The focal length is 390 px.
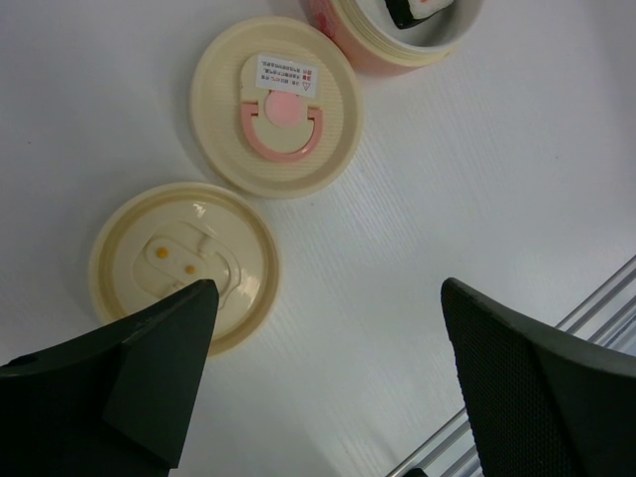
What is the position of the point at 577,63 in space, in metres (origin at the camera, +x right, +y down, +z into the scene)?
(0.243, -0.164, 0.358)

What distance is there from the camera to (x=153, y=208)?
24.1 centimetres

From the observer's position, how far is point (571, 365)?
7.0 cm

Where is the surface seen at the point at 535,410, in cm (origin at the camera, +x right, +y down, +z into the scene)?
(4.6, 3.6, 8.1)

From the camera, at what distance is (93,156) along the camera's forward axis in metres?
0.233

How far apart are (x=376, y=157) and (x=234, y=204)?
0.376 ft

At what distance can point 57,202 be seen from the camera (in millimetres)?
230

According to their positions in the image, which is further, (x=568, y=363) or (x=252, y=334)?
(x=252, y=334)

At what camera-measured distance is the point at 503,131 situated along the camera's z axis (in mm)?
338

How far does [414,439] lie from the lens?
0.346m

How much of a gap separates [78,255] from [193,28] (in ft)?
0.518

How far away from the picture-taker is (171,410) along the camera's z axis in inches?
4.31

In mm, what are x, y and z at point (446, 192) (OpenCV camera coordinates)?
(107, -39, 325)

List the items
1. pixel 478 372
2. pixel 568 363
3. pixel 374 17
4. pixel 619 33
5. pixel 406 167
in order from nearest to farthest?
pixel 568 363
pixel 478 372
pixel 374 17
pixel 406 167
pixel 619 33

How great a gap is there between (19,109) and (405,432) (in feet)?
1.204

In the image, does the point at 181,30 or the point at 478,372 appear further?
the point at 181,30

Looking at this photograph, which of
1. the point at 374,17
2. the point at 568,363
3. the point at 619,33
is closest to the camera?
the point at 568,363

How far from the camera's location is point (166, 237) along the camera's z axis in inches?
9.78

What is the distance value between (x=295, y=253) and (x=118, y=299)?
119mm

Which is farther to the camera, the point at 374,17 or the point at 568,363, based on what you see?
the point at 374,17

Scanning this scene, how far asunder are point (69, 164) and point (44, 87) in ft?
0.143

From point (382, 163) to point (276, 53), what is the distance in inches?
4.34

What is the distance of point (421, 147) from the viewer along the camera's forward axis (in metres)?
0.311
